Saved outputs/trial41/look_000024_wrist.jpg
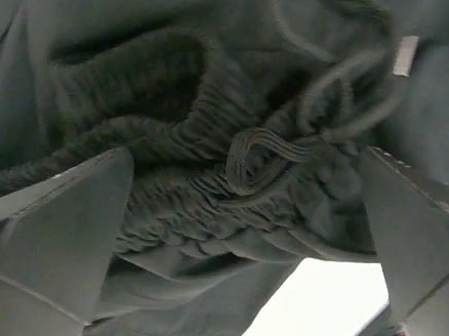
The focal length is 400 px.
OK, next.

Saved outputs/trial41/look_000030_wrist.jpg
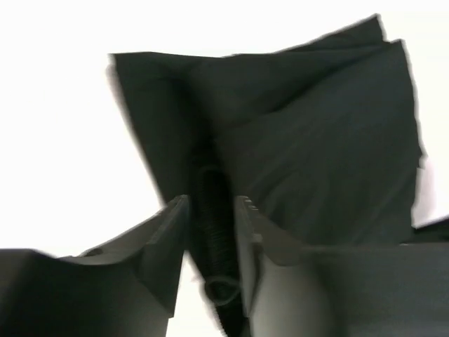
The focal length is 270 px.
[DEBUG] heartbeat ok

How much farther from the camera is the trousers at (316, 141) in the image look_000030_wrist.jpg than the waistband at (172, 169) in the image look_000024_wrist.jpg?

11.7 centimetres

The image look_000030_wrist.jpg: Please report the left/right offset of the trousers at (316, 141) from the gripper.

right by 10.0 centimetres

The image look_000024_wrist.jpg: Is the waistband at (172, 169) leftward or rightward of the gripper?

left

